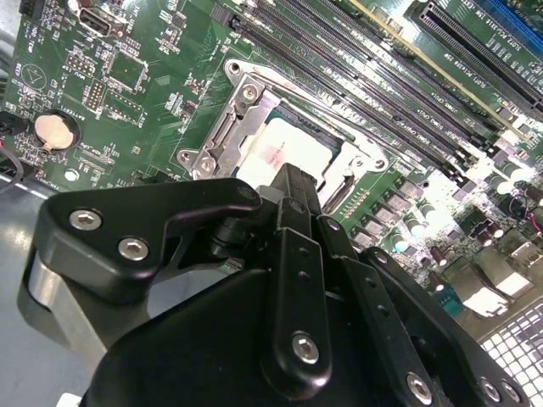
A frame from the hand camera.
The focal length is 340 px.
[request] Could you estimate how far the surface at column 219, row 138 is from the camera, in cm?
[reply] 17.9cm
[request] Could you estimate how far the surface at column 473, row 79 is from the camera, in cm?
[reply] 16.7cm
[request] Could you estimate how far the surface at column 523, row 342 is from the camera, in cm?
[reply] 19.0cm
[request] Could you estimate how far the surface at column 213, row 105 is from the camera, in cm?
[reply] 17.7cm
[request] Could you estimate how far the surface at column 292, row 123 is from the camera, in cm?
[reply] 17.6cm
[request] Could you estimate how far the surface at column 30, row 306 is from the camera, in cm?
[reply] 7.8cm
